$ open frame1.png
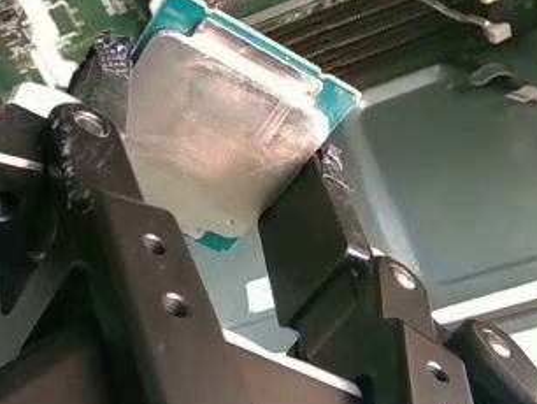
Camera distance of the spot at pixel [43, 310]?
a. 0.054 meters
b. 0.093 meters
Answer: b.
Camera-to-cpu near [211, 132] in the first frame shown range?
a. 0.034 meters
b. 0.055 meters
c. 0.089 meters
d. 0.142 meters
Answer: d.
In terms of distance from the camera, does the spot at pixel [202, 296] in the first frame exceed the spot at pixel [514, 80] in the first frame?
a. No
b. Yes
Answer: a.
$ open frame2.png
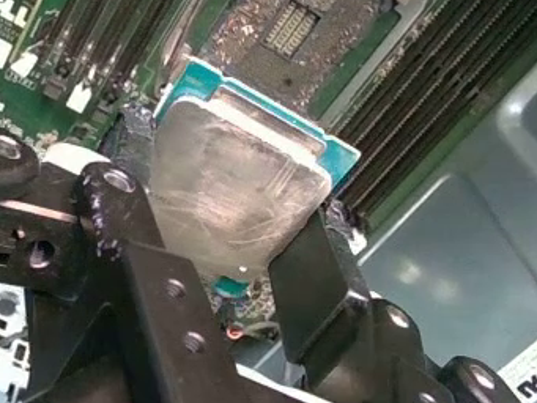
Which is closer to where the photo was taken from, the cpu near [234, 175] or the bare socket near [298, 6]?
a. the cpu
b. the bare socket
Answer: a.
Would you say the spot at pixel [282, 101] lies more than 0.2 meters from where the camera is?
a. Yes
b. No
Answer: a.
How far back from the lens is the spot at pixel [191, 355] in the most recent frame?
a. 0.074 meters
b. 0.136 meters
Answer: a.
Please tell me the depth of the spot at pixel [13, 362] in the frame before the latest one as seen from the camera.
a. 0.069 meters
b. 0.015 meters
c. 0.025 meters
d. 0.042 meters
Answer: a.
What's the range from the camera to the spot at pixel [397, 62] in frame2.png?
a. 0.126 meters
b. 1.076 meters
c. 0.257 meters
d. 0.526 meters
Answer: c.
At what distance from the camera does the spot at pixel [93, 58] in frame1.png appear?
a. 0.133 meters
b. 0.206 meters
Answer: a.
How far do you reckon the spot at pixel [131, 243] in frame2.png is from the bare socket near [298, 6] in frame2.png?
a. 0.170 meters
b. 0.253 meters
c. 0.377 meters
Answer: a.
